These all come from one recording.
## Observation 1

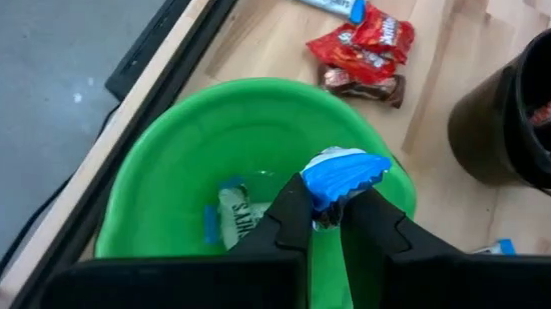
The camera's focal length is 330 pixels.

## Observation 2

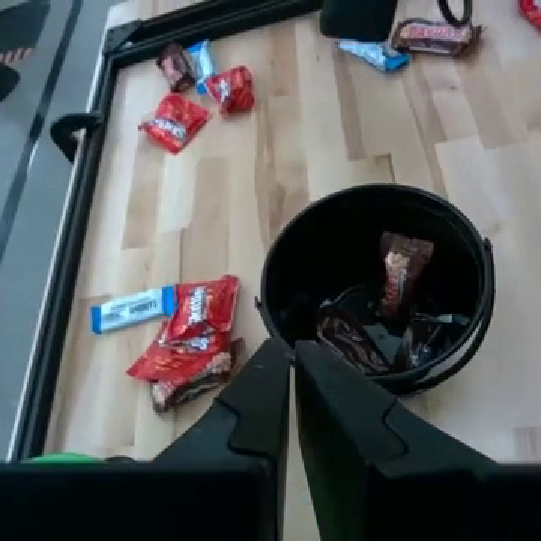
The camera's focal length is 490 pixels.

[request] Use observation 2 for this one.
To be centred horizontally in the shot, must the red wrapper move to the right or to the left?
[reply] right
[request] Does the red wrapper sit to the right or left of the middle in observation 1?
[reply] right
